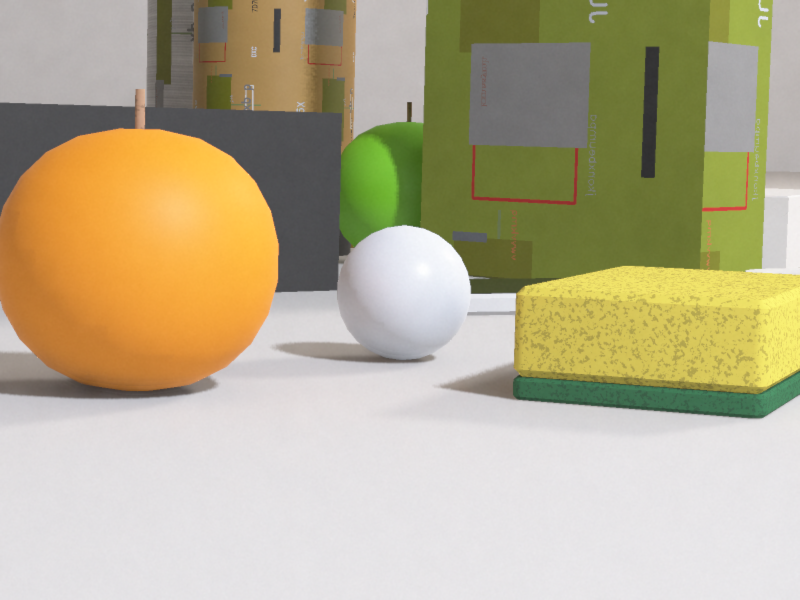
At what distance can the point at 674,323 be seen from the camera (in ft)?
1.549

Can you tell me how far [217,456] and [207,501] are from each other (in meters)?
0.048

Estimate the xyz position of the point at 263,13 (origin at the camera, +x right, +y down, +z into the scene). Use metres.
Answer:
(-0.071, -0.150, 0.998)

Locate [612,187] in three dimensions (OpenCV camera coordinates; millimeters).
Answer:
(95, -50, 857)

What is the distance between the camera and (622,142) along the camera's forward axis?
0.852m

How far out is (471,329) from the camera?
2.178ft

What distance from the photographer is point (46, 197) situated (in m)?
0.464

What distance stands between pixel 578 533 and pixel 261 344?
0.936 ft

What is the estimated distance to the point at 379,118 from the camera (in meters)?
3.935

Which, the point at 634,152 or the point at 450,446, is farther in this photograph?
the point at 634,152

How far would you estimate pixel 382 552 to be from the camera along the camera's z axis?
309 millimetres

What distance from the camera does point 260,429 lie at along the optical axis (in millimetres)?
432

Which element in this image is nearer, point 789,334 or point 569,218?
point 789,334

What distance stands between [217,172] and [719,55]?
410 millimetres

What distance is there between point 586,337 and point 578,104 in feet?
1.306

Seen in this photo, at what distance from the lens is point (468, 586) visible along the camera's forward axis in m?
0.287

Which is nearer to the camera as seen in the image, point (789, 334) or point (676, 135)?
point (789, 334)

